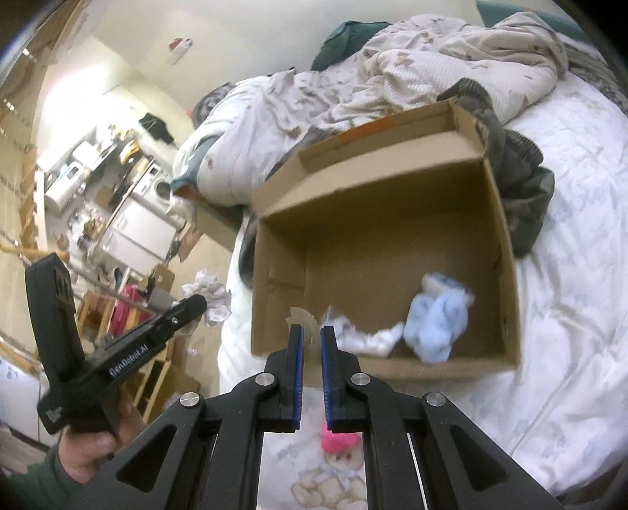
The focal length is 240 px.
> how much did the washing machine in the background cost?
there's no way to tell its price from the photo.
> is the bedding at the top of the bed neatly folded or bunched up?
bunched up
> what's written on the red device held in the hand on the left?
the device in the hand is black, not red, and it says "genrobot.ai".
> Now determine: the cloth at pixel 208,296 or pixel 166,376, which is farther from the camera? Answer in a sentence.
I think pixel 166,376.
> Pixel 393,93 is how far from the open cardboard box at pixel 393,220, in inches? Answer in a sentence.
My estimate is 11.7 in.
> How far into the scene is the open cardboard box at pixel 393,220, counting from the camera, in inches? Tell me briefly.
Maybe 12.1 in.
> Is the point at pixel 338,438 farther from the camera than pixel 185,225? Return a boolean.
False
